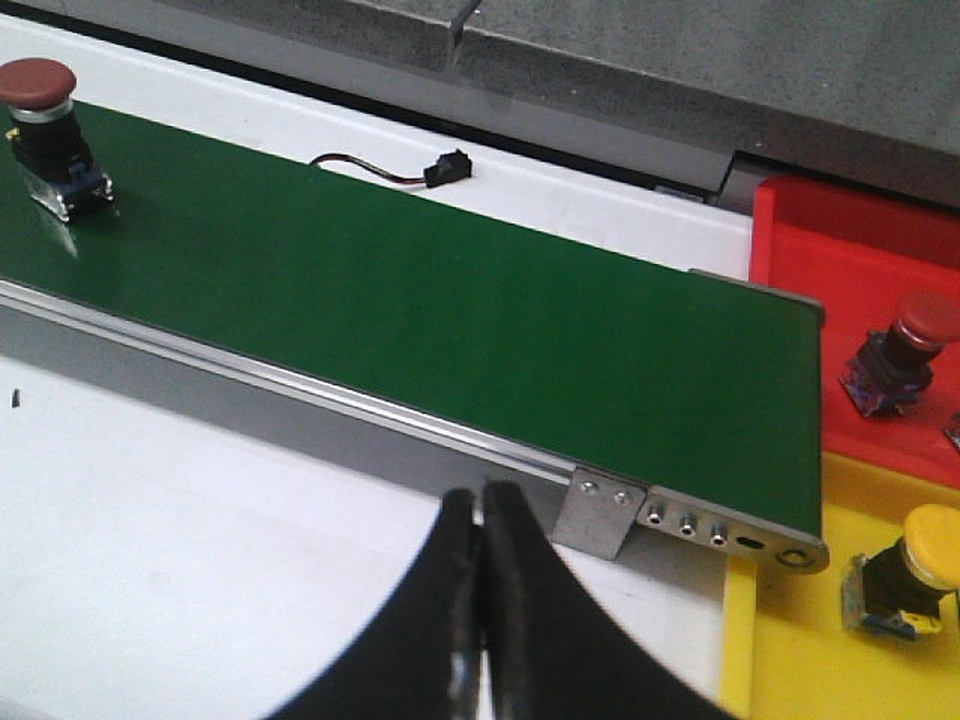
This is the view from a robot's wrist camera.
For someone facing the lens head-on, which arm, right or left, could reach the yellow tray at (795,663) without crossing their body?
left
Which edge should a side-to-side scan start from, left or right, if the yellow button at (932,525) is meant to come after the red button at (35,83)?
left
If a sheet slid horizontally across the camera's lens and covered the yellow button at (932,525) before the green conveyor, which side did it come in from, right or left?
right
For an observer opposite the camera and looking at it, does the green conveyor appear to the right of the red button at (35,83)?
no
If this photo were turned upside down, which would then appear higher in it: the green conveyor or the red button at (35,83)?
the green conveyor
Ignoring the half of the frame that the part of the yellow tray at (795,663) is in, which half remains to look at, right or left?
left
